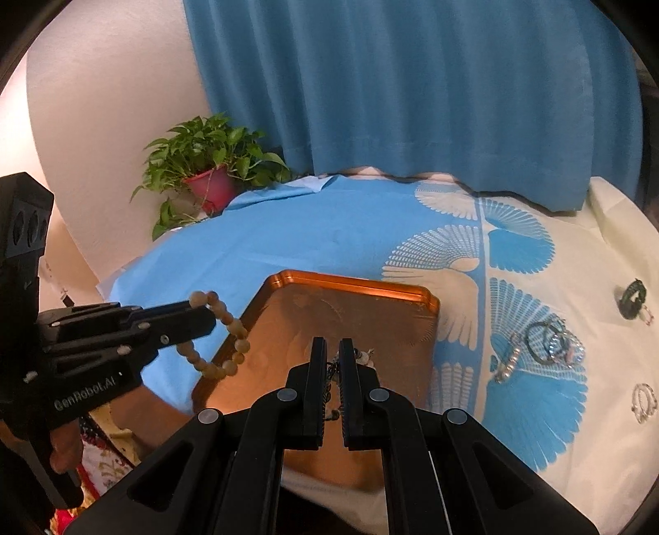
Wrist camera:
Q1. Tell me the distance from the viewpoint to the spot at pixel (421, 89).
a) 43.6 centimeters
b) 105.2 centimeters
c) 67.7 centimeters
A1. a

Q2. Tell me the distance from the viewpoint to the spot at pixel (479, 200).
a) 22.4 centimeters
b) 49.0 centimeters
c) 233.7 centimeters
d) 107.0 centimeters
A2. b

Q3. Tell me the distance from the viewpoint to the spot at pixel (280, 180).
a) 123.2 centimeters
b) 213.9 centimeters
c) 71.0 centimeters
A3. c

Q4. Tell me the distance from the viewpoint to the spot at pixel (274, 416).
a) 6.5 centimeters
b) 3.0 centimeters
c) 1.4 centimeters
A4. a

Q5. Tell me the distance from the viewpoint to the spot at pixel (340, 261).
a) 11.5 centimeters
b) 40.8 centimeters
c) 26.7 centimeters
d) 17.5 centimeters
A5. b

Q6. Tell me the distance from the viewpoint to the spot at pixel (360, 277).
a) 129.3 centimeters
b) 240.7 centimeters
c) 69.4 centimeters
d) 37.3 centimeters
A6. d

